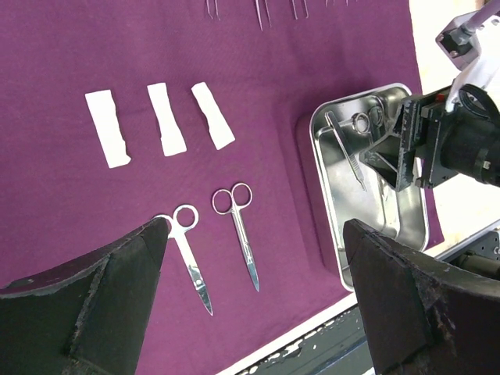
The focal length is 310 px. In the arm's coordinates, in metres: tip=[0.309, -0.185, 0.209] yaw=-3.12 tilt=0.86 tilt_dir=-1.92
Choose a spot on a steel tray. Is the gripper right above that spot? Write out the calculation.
Steel tray: at (339, 199)
Spot straight below the gripper: (188, 192)
Gap right in the picture: about 0.203 m
Gap up in the picture: about -0.018 m
Picture right, in the arm's axes = (cos(yaw), sin(yaw)) = (cos(-3.12), sin(-3.12)) = (-1.000, -0.022)
Picture up, in the arm's axes = (-sin(yaw), cos(yaw)) = (0.022, -1.000)
Move = gap right * picture right + gap up * picture up = 0.203 * (-1.000, -0.022) + (-0.018) * (0.022, -1.000) = (-0.203, 0.014) m
Target = tip + move = (0.309, -0.185) + (-0.203, 0.014) = (0.106, -0.171) m
Distance to move = sqrt((-0.203)^2 + 0.014^2) = 0.203 m
Lined up (within 0.02 m)? 0.203 >= 0.02, so no
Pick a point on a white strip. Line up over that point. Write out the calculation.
White strip: at (173, 141)
Spot straight below the gripper: (188, 192)
Gap right in the picture: about -0.016 m
Gap up in the picture: about 0.054 m
Picture right, in the arm's axes = (cos(yaw), sin(yaw)) = (cos(-3.12), sin(-3.12)) = (-1.000, -0.022)
Picture up, in the arm's axes = (-sin(yaw), cos(yaw)) = (0.022, -1.000)
Move = gap right * picture right + gap up * picture up = -0.016 * (-1.000, -0.022) + 0.054 * (0.022, -1.000) = (0.017, -0.054) m
Target = tip + move = (0.309, -0.185) + (0.017, -0.054) = (0.326, -0.239) m
Distance to move = sqrt(0.017^2 + (-0.054)^2) = 0.057 m
Already lined up (within 0.02 m)? 0.057 >= 0.02, so no
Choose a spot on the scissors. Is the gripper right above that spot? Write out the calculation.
Scissors: at (235, 207)
Spot straight below the gripper: (188, 192)
Gap right in the picture: about 0.054 m
Gap up in the picture: about -0.019 m
Picture right, in the arm's axes = (cos(yaw), sin(yaw)) = (cos(-3.12), sin(-3.12)) = (-1.000, -0.022)
Picture up, in the arm's axes = (-sin(yaw), cos(yaw)) = (0.022, -1.000)
Move = gap right * picture right + gap up * picture up = 0.054 * (-1.000, -0.022) + (-0.019) * (0.022, -1.000) = (-0.054, 0.018) m
Target = tip + move = (0.309, -0.185) + (-0.054, 0.018) = (0.255, -0.167) m
Distance to move = sqrt((-0.054)^2 + 0.018^2) = 0.057 m
Lined up (within 0.02 m)? 0.057 >= 0.02, so no
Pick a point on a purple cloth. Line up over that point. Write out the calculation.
Purple cloth: at (66, 50)
Spot straight below the gripper: (188, 192)
Gap right in the picture: about -0.106 m
Gap up in the picture: about 0.131 m
Picture right, in the arm's axes = (cos(yaw), sin(yaw)) = (cos(-3.12), sin(-3.12)) = (-1.000, -0.022)
Picture up, in the arm's axes = (-sin(yaw), cos(yaw)) = (0.022, -1.000)
Move = gap right * picture right + gap up * picture up = -0.106 * (-1.000, -0.022) + 0.131 * (0.022, -1.000) = (0.109, -0.129) m
Target = tip + move = (0.309, -0.185) + (0.109, -0.129) = (0.418, -0.314) m
Distance to move = sqrt(0.109^2 + (-0.129)^2) = 0.169 m
Already lined up (within 0.02 m)? 0.169 >= 0.02, so no
